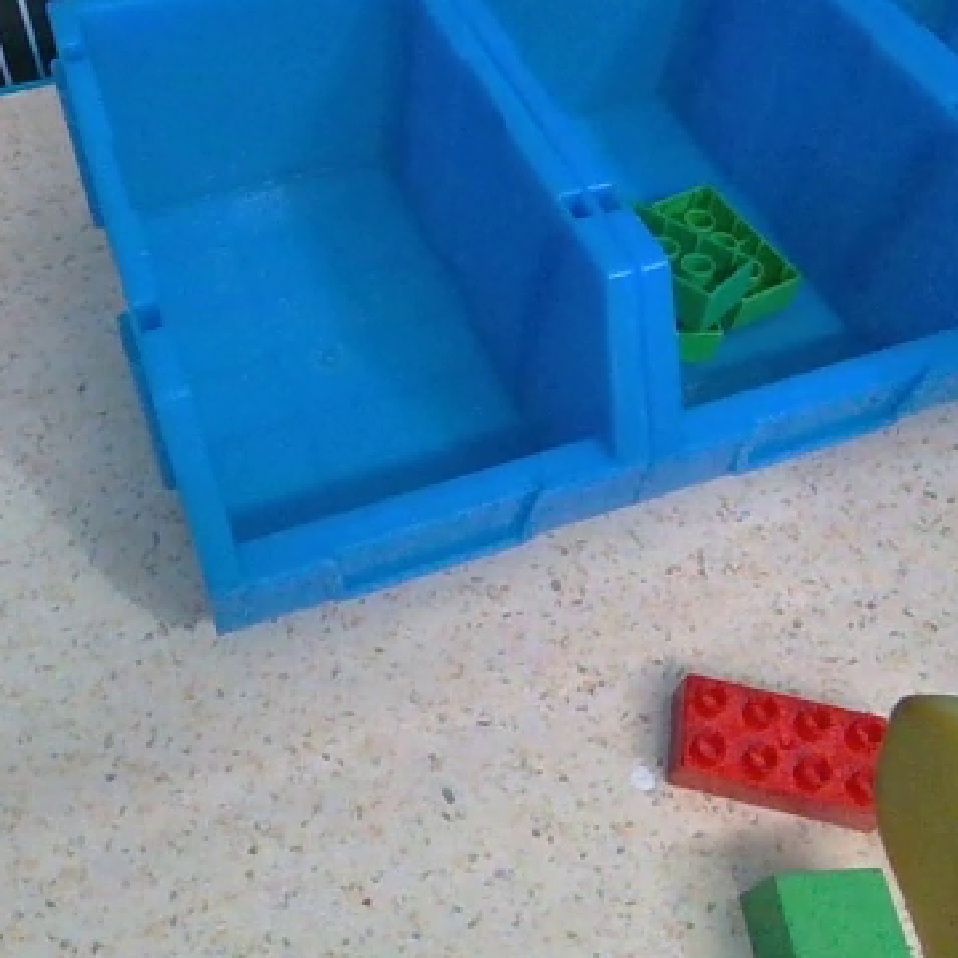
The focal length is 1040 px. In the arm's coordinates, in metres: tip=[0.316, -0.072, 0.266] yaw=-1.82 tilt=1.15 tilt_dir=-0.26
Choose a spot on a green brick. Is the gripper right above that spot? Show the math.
Green brick: at (826, 930)
Spot straight below the gripper: below the image
Error right in the image ~ 0.133 m
Error up in the image ~ 0.027 m
Image right, in the arm's axes = (cos(yaw), sin(yaw)) = (cos(-1.82), sin(-1.82)) = (-0.247, -0.969)
Image up, in the arm's axes = (-sin(yaw), cos(yaw)) = (0.969, -0.247)
Move = error right * image right + error up * image up = 0.133 * (-0.247, -0.969) + 0.027 * (0.969, -0.247) = (-0.007, -0.136) m
New position = tip + move = (0.316, -0.072) + (-0.007, -0.136) = (0.309, -0.208) m
Distance to move = sqrt((-0.007)**2 + (-0.136)**2) = 0.136 m
Lined up (within 0.02 m)? 0.136 >= 0.02, so no
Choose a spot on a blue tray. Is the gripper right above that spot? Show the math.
Blue tray: at (371, 160)
Spot straight below the gripper: below the image
Error right in the image ~ 0.009 m
Error up in the image ~ 0.360 m
Image right, in the arm's axes = (cos(yaw), sin(yaw)) = (cos(-1.82), sin(-1.82)) = (-0.247, -0.969)
Image up, in the arm's axes = (-sin(yaw), cos(yaw)) = (0.969, -0.247)
Move = error right * image right + error up * image up = 0.009 * (-0.247, -0.969) + 0.360 * (0.969, -0.247) = (0.347, -0.098) m
New position = tip + move = (0.316, -0.072) + (0.347, -0.098) = (0.663, -0.170) m
Distance to move = sqrt(0.347**2 + (-0.098)**2) = 0.361 m
Lined up (within 0.02 m)? 0.361 >= 0.02, so no
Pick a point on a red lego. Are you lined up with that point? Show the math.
Red lego: at (759, 746)
Spot straight below the gripper: below the image
Error right in the image ~ 0.128 m
Error up in the image ~ 0.079 m
Image right, in the arm's axes = (cos(yaw), sin(yaw)) = (cos(-1.82), sin(-1.82)) = (-0.247, -0.969)
Image up, in the arm's axes = (-sin(yaw), cos(yaw)) = (0.969, -0.247)
Move = error right * image right + error up * image up = 0.128 * (-0.247, -0.969) + 0.079 * (0.969, -0.247) = (0.045, -0.144) m
New position = tip + move = (0.316, -0.072) + (0.045, -0.144) = (0.361, -0.216) m
Distance to move = sqrt(0.045**2 + (-0.144)**2) = 0.151 m
Lined up (within 0.02 m)? 0.151 >= 0.02, so no
